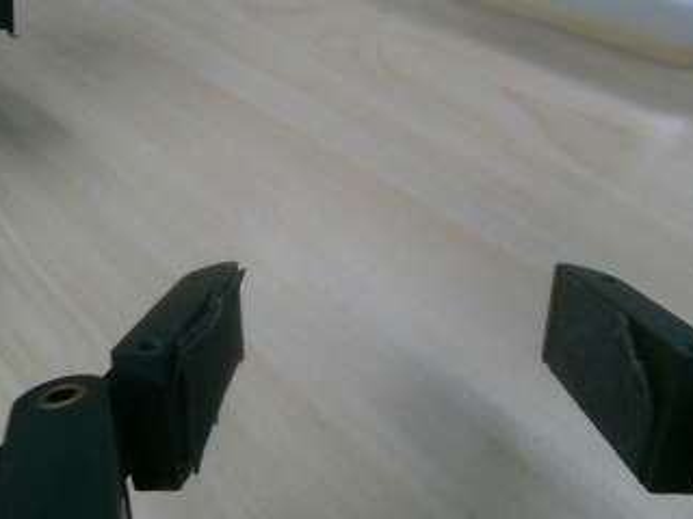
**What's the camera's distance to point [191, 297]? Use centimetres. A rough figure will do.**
about 8 cm

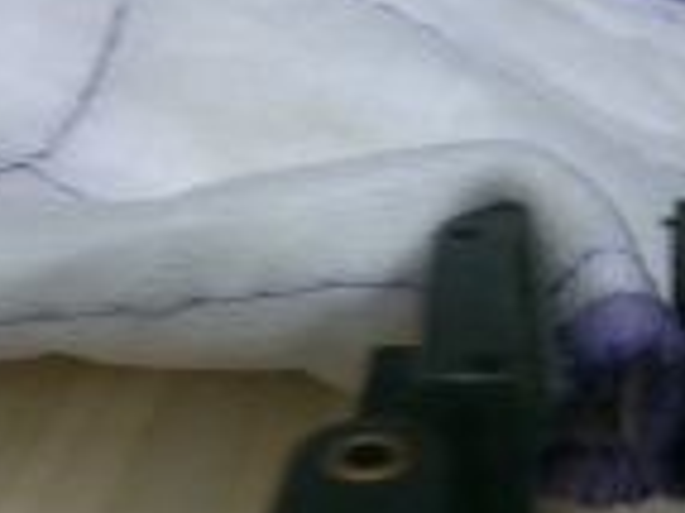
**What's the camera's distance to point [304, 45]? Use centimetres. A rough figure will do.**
about 14 cm

